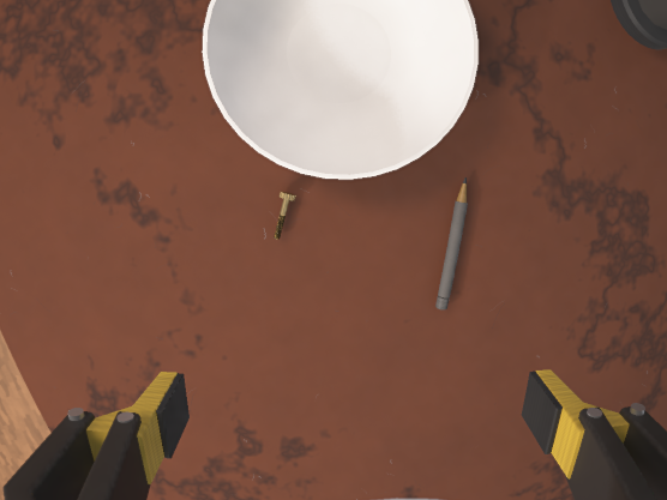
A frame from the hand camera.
[INFO] end-effector offset to the bowl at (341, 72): Left 1 mm, then up 122 mm, then forward 235 mm.
[INFO] pixel (74, 6) sideways correction: Left 210 mm.
[INFO] sideways and up-down TCP shift to the bolt: Left 42 mm, then up 20 mm.
[INFO] hand lateral shift for the pen: Right 85 mm.
[INFO] tool tip to pixel (196, 308): 264 mm.
